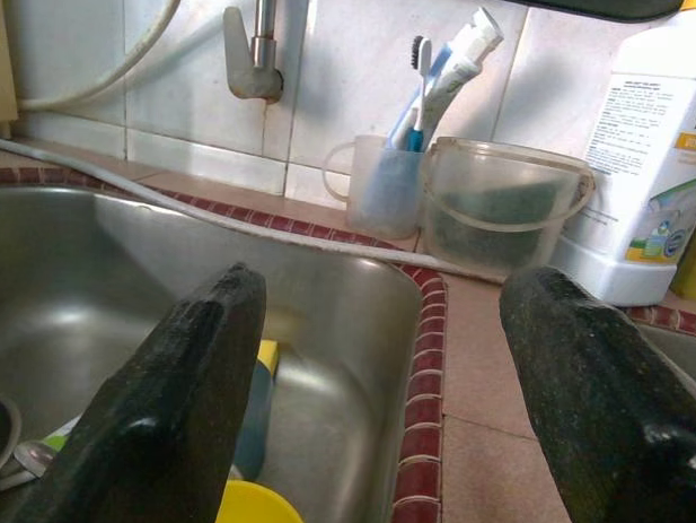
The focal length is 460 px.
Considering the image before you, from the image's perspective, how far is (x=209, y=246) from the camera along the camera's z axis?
1.350 ft

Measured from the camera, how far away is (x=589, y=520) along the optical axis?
0.068m

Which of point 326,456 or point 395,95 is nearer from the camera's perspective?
point 326,456

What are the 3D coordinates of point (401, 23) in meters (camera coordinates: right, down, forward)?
(0.047, -0.211, 0.399)

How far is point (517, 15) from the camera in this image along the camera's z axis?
379 millimetres

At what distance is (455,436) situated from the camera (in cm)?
19.2

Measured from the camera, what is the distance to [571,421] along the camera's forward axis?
0.072 m

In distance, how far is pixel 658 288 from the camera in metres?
0.349

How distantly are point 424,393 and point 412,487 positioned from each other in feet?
0.184

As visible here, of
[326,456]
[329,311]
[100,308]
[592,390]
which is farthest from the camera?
[100,308]

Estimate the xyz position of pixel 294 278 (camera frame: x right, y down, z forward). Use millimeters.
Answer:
(-48, 15, 404)

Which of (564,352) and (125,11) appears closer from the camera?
(564,352)

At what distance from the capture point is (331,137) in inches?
17.60

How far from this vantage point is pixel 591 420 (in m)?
0.066

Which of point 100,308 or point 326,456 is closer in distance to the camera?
point 326,456

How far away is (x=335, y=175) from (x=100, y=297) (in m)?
0.265

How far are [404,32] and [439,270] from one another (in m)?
0.216

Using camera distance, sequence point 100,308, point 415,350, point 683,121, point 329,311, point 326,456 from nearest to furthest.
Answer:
point 415,350 < point 683,121 < point 326,456 < point 329,311 < point 100,308

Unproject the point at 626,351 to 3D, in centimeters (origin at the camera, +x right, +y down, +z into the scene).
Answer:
(4.0, 1.3, 6.6)

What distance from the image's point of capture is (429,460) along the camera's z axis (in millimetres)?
180

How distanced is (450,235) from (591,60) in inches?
7.83

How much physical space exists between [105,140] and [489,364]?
0.469 meters

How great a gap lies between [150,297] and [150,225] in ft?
0.247
